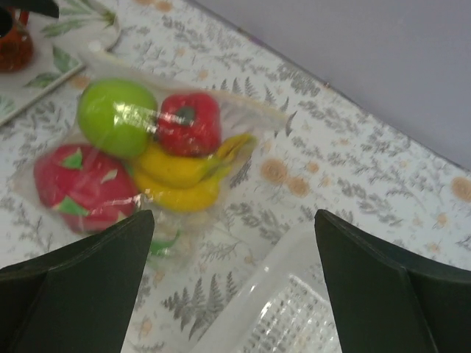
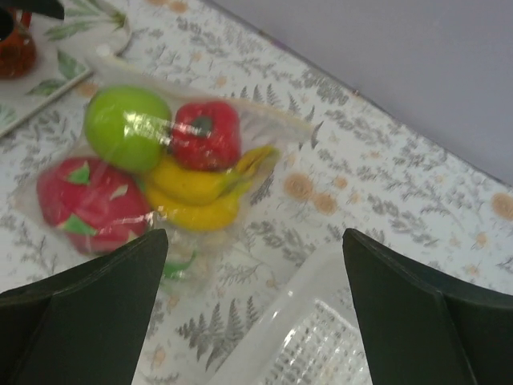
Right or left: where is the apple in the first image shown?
left
